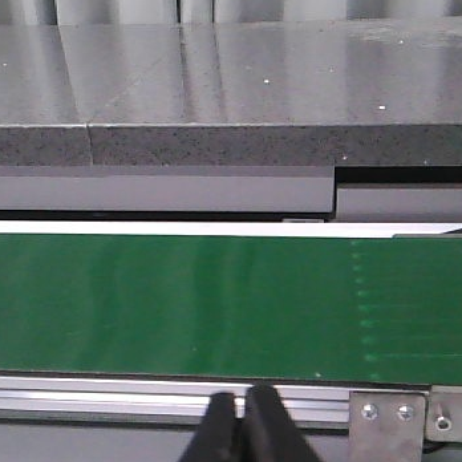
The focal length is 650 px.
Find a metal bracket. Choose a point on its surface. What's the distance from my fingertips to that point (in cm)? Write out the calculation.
Where the fingertips would meet: pixel (254, 440), depth ≈ 11.7 cm
Metal bracket: pixel (384, 418), depth ≈ 29.4 cm
Forward = object depth - fingertip depth = 29.4 - 11.7 = 17.7 cm
Right of the fingertips ≈ 6.3 cm
Down from the fingertips ≈ 3.9 cm
Straight-line distance = √(forward² + right² + down²) = √(17.7² + 6.3² + 3.9²) = 19.2 cm
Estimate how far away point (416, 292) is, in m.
0.358
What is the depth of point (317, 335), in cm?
32.6
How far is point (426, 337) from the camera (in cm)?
32.1
